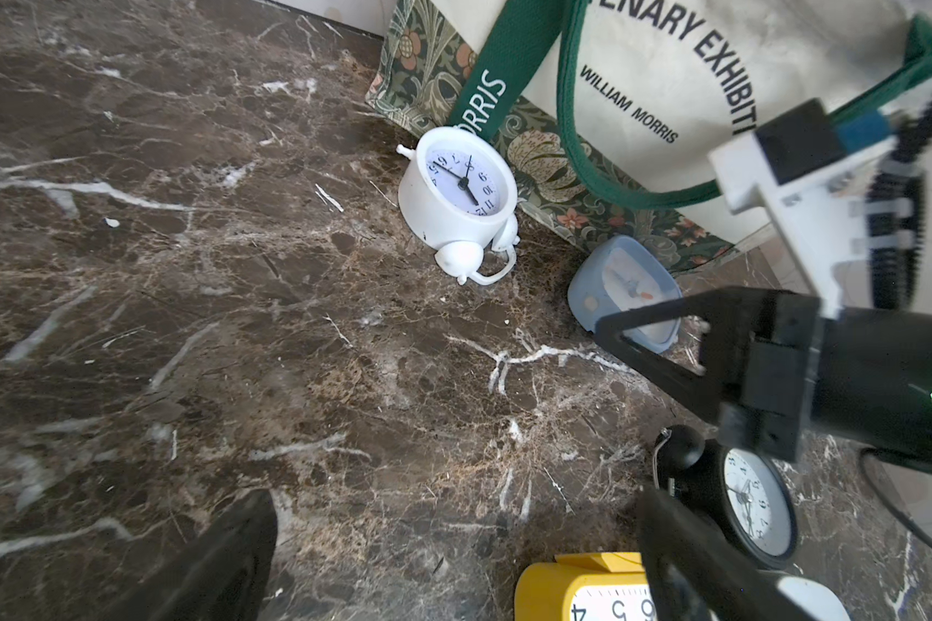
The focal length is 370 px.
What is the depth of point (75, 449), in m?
0.16
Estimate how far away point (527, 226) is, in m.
0.35
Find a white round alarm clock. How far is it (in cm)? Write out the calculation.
Location: (459, 183)
Opposite edges: (455, 127), (460, 283)
Size in the image = √((460 − 455)² + (283 − 127)²) = 156 px
Real size ≈ 11.6 cm
Depth = focal length × real size ÷ size in the image = 370 × 11.6 ÷ 156 = 27.5 cm
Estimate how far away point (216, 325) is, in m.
0.20
